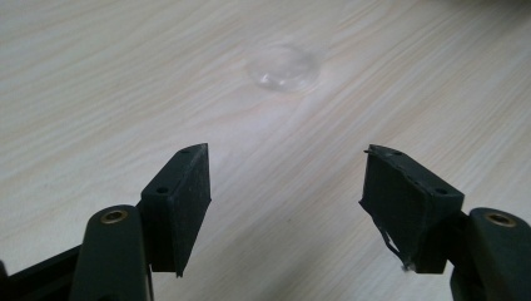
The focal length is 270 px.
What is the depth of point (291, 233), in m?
0.13
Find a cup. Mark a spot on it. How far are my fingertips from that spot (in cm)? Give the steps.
Where the fingertips would meet: at (288, 168), depth ≈ 11.4 cm
Cup: at (288, 25), depth ≈ 16.0 cm
Forward = object depth − fingertip depth = 16.0 − 11.4 = 4.6 cm
Right of the fingertips ≈ 0.4 cm
Down from the fingertips ≈ -8.1 cm
Distance = √(forward² + right² + down²) = √(4.6² + 0.4² + (-8.1)²) = 9.3 cm
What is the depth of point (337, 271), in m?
0.12
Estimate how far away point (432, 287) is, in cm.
11.7
